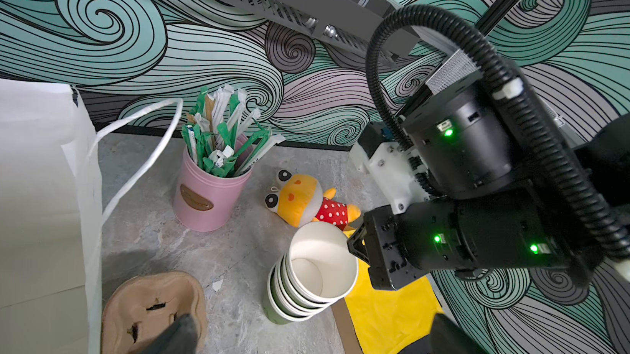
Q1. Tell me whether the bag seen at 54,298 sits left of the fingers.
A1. Yes.

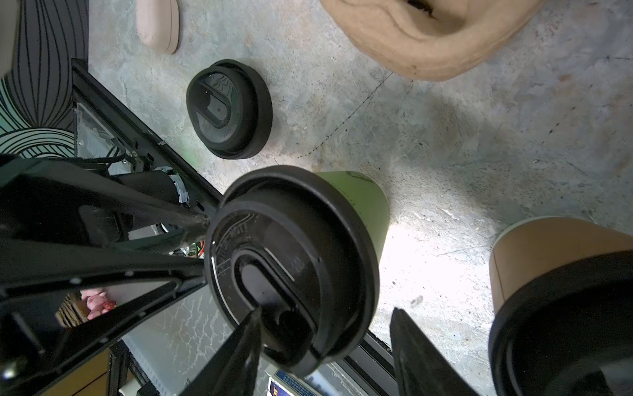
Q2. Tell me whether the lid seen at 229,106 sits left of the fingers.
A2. Yes.

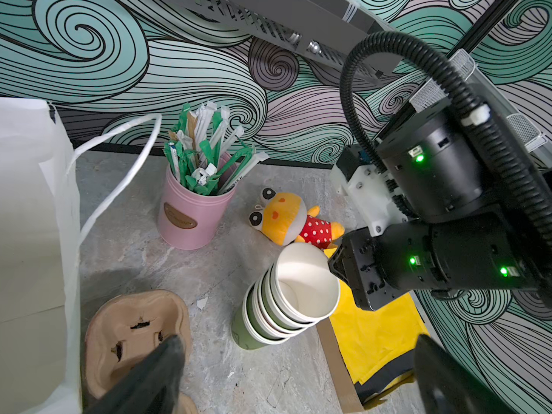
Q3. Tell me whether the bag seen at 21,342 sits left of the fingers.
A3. Yes.

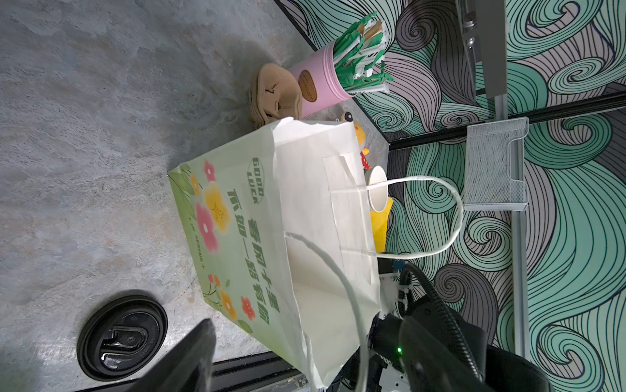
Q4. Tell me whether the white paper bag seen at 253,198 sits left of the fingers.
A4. Yes.

